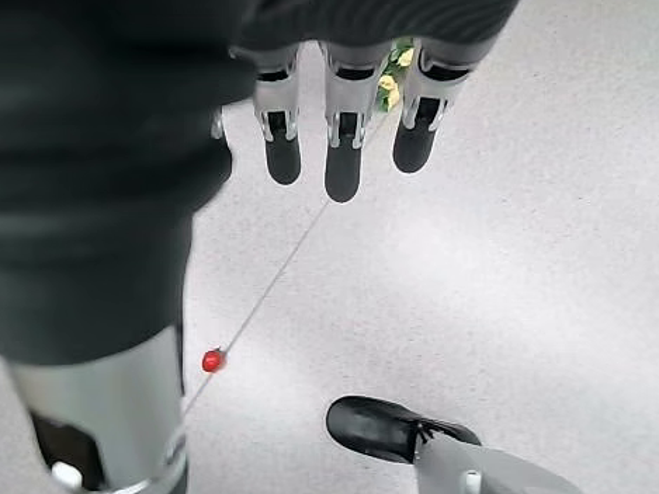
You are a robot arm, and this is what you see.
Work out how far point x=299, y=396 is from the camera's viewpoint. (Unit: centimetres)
Approximately 57.2 centimetres.

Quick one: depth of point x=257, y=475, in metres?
Approximately 0.551 metres.

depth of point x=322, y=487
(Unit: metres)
Approximately 0.548 metres.

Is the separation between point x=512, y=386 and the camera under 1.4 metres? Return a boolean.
True

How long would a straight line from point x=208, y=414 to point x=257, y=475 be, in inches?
Approximately 3.9 inches.

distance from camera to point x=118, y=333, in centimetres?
Approximately 5.8 centimetres.

